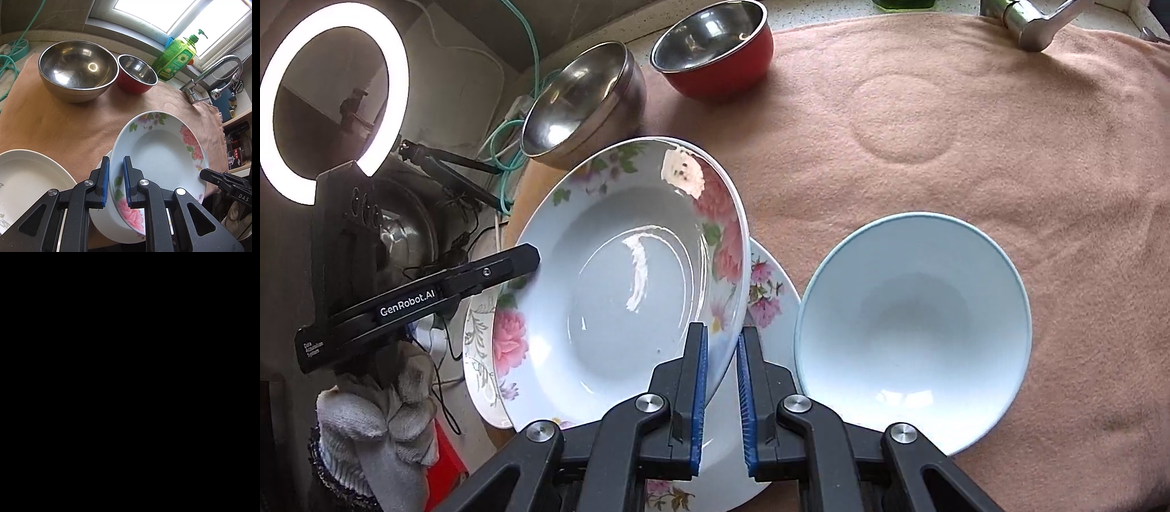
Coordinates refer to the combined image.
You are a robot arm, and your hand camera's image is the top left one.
**Where along the depth axis is the large steel bowl at (78, 68), counting from the camera, in centimeters? No need to be exact.**
20 cm.

**Estimate, in the real 3D scene, the distance from the flowered plate at (159, 153) to the large steel bowl at (78, 68). Give it in centimeters. No need to be exact.**
21 cm.

**Which one is less deep in the scene, the spot at (113, 79) or the spot at (97, 33)?**
The spot at (113, 79).

